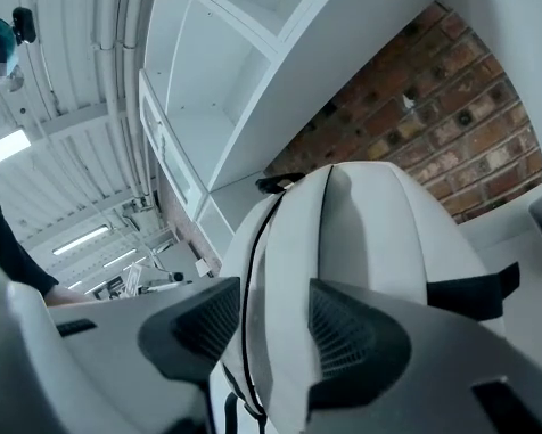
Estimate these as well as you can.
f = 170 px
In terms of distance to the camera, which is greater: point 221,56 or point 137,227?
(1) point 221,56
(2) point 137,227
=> 2
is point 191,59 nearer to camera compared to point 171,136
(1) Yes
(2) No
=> 1
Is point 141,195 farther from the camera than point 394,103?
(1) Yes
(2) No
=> 1
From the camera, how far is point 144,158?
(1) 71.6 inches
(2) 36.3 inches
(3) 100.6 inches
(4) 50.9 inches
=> 1
